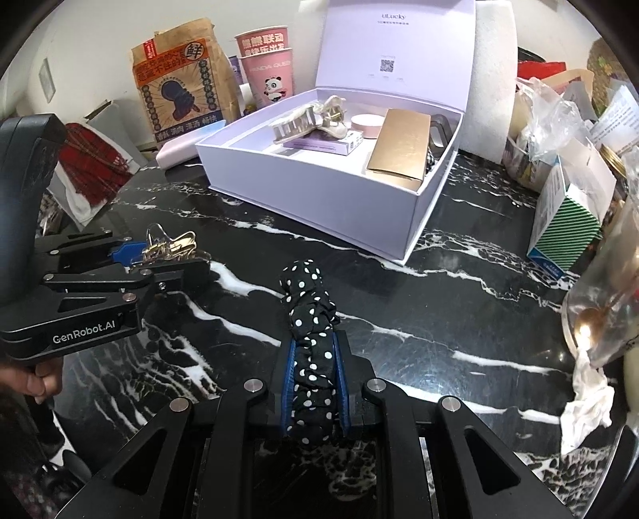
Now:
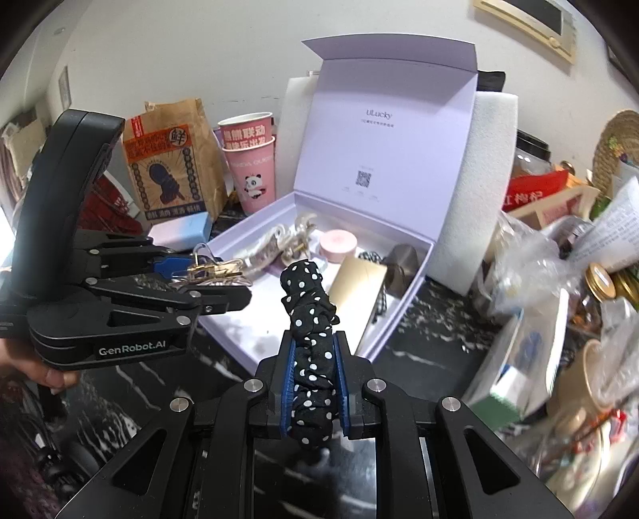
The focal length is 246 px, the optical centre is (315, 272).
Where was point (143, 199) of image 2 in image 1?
[154, 121]
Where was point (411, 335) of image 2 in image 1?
[463, 189]
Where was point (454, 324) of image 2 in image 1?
[498, 185]
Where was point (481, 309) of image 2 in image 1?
[518, 173]
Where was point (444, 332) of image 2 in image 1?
[491, 189]
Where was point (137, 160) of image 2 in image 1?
[148, 81]
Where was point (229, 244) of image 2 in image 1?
[258, 125]
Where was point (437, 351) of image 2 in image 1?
[491, 202]
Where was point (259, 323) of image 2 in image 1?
hidden
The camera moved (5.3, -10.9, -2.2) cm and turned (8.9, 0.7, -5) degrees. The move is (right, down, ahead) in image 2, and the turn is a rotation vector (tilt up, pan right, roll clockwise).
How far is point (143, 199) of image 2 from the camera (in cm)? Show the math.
In image 1: (154, 121)
Lens distortion: too large to triangulate
Estimated depth ≈ 37.0 cm
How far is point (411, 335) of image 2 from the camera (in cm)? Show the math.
In image 1: (463, 189)
Lens distortion: too large to triangulate
Estimated depth ≈ 24.6 cm
